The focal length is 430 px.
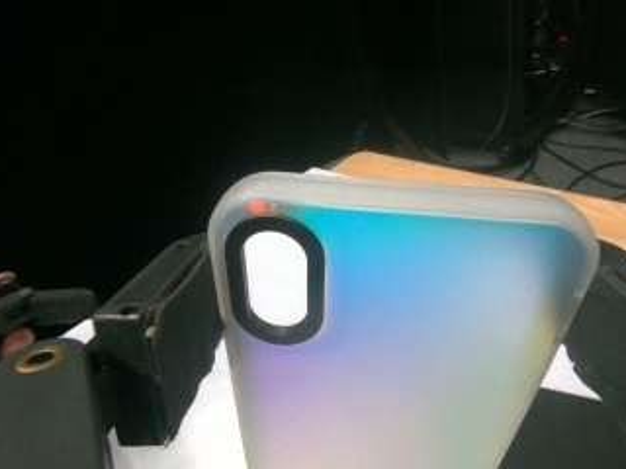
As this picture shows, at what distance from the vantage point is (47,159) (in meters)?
0.901

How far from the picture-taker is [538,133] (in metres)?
1.586

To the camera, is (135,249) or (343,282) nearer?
(343,282)

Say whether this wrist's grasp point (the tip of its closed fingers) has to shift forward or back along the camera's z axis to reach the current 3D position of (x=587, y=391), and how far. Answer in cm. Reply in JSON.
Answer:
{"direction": "forward", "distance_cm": 15.3}

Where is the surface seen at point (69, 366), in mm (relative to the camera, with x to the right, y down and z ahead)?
(-34, 18, 61)

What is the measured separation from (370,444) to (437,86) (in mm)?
1454

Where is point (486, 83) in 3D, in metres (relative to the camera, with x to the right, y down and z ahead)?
(0.582, -0.510, 1.384)

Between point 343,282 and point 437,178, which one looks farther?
point 437,178

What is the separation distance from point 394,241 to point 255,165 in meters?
1.313

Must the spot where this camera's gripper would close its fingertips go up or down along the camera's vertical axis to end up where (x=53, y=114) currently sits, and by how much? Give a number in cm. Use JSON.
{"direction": "up", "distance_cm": 24.8}

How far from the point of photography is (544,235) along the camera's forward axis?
0.069 m

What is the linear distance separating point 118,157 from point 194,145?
8.17 inches

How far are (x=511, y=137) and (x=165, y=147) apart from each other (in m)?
1.187

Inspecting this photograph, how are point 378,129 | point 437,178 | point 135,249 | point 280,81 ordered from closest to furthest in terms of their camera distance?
1. point 437,178
2. point 135,249
3. point 280,81
4. point 378,129

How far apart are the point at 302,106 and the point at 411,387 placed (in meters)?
1.434

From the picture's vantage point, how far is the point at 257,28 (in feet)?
4.005

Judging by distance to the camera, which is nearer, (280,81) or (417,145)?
(280,81)

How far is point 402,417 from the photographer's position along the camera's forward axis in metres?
0.095

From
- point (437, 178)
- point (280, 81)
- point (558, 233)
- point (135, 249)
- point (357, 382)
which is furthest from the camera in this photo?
point (280, 81)

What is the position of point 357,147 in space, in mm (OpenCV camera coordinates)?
(168, -327, 1589)

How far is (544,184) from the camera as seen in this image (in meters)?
1.462

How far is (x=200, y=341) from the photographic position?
0.081 meters

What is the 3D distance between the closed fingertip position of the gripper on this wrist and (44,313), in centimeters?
28.1

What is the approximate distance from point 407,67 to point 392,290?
4.864 feet

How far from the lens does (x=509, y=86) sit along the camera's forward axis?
4.433 ft

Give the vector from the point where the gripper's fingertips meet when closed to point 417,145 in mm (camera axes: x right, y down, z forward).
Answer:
(376, -339, 1452)

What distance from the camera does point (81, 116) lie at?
92.6 centimetres
